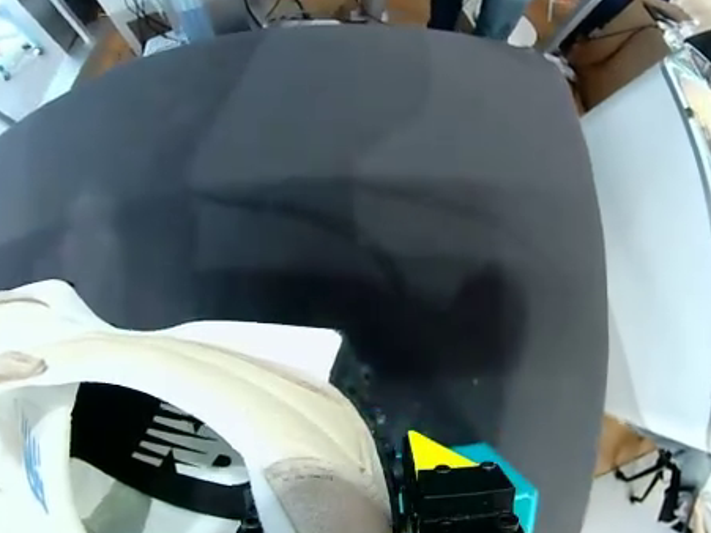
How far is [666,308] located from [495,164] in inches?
28.73

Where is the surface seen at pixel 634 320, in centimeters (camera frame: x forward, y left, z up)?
(74.7, -84.9, -13.9)

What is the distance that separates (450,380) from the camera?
1.265 ft

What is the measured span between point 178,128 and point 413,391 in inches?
19.10

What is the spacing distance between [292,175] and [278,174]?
0.061 feet

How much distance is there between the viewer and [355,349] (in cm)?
38.4

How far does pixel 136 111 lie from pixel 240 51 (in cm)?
18.8

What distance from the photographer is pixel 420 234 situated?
0.41 metres

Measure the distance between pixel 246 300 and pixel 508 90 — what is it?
19.59 inches

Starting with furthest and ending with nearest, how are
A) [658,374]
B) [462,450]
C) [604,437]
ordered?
[604,437] > [658,374] > [462,450]

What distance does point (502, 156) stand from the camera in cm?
42.7

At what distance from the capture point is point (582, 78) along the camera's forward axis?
4.220 feet

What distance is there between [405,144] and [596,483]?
1.75 m

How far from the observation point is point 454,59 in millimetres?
446

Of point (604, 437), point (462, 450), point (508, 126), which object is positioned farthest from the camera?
point (604, 437)

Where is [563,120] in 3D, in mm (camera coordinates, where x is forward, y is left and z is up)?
(446, -341, 260)

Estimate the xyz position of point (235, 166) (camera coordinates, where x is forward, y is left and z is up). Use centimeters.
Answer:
(40.4, 15.6, 13.3)

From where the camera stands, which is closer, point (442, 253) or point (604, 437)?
point (442, 253)

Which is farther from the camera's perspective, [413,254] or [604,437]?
[604,437]

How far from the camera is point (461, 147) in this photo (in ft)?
1.39

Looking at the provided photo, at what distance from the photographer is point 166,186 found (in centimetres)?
39.6

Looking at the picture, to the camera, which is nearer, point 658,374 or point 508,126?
point 508,126

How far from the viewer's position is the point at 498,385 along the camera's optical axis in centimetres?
38.8
